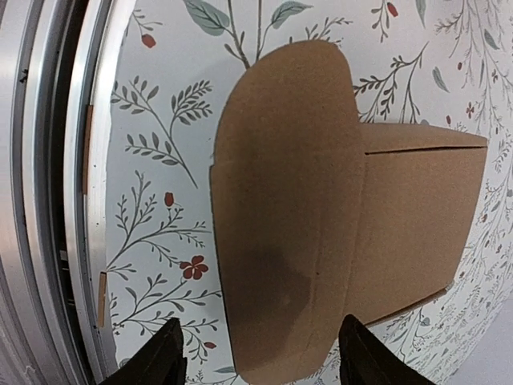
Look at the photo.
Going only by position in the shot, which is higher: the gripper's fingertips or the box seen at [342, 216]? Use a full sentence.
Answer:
The box seen at [342, 216] is higher in the shot.
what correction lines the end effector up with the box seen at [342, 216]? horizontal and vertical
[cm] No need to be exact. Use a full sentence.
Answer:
To aim the arm at the box seen at [342, 216], jog it 3cm right and 3cm up.
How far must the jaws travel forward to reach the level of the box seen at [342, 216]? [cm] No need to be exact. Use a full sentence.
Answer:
Projected onto the approach axis, the distance from the fingertips to the box seen at [342, 216] comes to 3cm.
